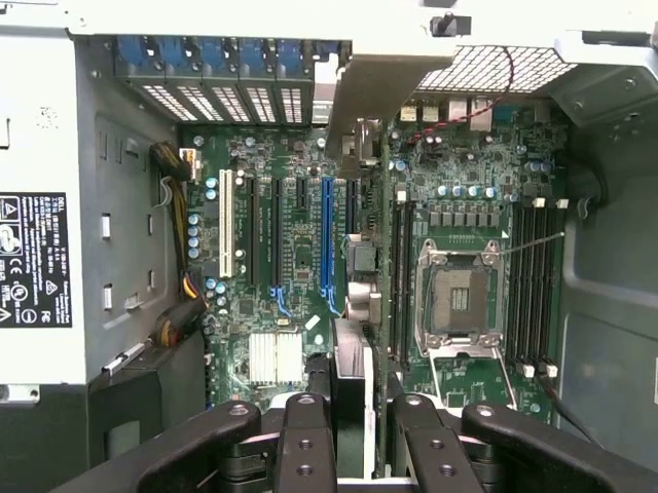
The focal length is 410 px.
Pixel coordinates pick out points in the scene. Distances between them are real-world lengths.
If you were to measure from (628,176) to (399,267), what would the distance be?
0.18 metres

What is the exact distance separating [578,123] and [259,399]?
0.33 m

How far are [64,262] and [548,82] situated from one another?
31.5cm

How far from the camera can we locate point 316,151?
33.5cm

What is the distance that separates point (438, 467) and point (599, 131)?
1.054 feet

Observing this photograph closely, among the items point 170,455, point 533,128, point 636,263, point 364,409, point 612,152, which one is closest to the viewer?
point 170,455

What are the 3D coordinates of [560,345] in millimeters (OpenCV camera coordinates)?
(204, 82, 351)

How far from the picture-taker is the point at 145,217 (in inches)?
10.60

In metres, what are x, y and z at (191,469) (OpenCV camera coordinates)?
(-0.030, 0.048, 0.088)

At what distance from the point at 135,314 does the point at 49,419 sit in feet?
0.24

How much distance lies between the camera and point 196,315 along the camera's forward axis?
28.9 centimetres

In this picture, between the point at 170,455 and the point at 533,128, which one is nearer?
the point at 170,455

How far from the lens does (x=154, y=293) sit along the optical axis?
0.933 ft

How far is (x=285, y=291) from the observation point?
13.39 inches

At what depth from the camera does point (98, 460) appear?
20.2 centimetres

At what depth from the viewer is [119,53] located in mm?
214

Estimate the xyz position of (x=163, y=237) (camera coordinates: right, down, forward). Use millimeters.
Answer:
(-123, -10, 302)

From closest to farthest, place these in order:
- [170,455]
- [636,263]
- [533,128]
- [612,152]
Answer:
[170,455], [636,263], [612,152], [533,128]

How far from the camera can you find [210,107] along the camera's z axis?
0.28 m

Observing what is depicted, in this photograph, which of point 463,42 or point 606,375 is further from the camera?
point 606,375

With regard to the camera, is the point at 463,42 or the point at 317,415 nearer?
the point at 317,415

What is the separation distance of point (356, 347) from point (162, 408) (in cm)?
15.8

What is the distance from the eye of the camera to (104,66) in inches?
8.24
